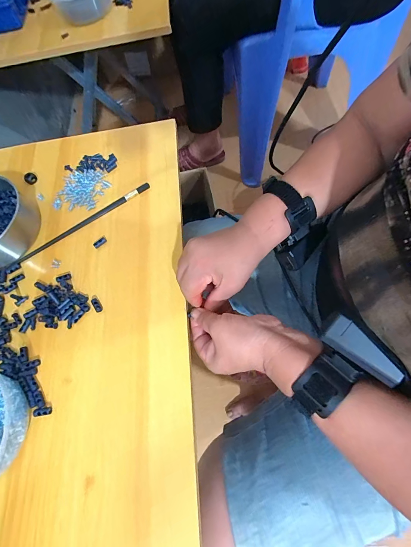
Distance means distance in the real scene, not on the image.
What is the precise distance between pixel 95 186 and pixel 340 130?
0.34 metres

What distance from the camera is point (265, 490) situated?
0.28 metres

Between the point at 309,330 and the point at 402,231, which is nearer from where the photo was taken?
the point at 402,231

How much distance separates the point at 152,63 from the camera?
101.8cm

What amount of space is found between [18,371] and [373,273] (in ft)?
1.28

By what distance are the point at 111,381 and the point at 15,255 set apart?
0.23 metres

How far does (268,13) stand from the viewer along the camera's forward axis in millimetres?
642

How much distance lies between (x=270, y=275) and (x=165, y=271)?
163mm

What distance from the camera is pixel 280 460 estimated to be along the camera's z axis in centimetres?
29.6

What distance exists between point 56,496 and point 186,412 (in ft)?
0.50

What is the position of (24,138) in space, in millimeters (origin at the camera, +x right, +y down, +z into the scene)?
(-549, -408, 817)

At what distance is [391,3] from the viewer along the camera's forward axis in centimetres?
58.3

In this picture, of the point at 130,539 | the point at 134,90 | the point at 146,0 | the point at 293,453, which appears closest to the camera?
the point at 130,539

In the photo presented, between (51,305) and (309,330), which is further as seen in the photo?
(309,330)

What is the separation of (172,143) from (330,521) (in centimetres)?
51.4

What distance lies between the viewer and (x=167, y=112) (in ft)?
3.81

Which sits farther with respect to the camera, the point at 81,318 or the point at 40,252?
the point at 40,252

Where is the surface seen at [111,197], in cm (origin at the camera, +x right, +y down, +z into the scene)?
(-14.1, -11.3, 40.2)

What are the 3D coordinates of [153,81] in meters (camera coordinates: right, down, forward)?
(-0.208, -0.770, 1.084)

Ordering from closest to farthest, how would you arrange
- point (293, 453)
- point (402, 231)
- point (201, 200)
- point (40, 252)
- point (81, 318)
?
1. point (402, 231)
2. point (293, 453)
3. point (81, 318)
4. point (40, 252)
5. point (201, 200)

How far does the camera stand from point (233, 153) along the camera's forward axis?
1080mm

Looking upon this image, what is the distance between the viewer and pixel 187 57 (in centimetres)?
68.7

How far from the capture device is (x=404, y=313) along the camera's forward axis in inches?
8.30
